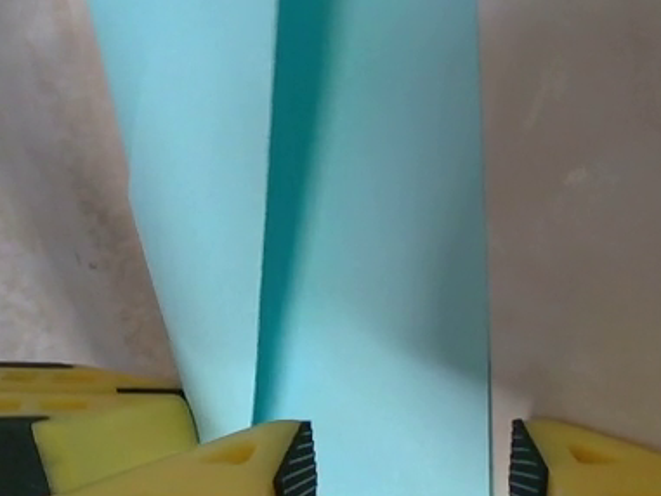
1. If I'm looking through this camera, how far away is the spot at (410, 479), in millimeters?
118
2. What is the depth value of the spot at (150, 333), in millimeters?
186
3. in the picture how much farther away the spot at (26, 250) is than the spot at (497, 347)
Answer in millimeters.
155
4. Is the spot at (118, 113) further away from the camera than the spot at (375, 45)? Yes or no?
yes
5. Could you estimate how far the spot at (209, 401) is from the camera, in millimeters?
155
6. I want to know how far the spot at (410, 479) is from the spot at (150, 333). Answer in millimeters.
93
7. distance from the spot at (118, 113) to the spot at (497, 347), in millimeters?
100
